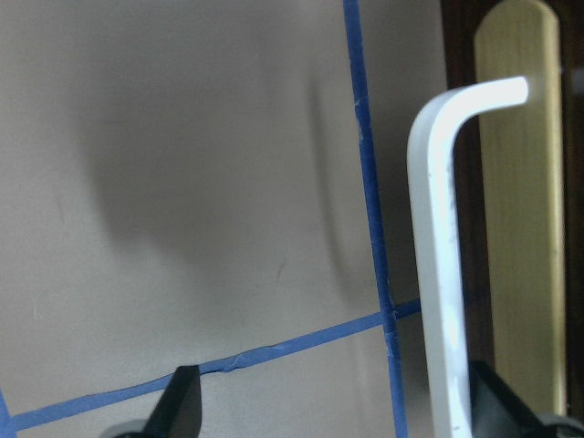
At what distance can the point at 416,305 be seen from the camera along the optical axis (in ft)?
1.004

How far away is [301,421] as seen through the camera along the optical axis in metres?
0.294

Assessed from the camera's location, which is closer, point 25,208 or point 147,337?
point 25,208

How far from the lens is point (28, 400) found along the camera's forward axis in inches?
9.49

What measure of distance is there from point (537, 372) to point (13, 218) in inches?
10.29

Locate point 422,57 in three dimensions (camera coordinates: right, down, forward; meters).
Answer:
(0.083, -0.106, 0.275)

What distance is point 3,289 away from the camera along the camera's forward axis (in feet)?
0.748

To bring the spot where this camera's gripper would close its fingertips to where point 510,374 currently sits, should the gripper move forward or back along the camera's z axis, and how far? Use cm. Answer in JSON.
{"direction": "forward", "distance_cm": 2.7}

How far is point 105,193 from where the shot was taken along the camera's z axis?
235 mm

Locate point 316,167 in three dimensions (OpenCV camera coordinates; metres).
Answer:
(0.014, -0.034, 0.267)

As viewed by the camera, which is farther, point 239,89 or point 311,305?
point 311,305

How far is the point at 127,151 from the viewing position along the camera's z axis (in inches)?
9.23

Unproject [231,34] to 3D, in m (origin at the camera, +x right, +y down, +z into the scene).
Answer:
(-0.036, -0.106, 0.240)

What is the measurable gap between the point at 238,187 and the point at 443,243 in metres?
0.141

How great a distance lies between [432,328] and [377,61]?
179 millimetres

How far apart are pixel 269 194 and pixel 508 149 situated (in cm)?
13.8

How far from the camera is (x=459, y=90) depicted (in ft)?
0.488

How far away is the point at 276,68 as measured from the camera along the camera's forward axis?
9.85 inches

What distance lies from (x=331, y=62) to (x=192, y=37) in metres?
0.083

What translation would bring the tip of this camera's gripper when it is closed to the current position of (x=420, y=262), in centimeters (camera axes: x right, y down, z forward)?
(3.4, -4.2, -0.5)

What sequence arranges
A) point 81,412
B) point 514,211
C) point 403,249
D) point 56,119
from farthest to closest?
point 403,249 → point 81,412 → point 56,119 → point 514,211

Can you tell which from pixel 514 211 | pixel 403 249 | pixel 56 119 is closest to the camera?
pixel 514 211

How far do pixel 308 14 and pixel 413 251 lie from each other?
0.555ft

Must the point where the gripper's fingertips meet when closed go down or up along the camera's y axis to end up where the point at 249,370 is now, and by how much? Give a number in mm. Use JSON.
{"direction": "down", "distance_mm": 40}

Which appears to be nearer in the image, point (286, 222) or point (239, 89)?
point (239, 89)

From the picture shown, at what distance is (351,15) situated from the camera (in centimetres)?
25.8

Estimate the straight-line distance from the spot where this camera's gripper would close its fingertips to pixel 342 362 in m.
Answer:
0.143
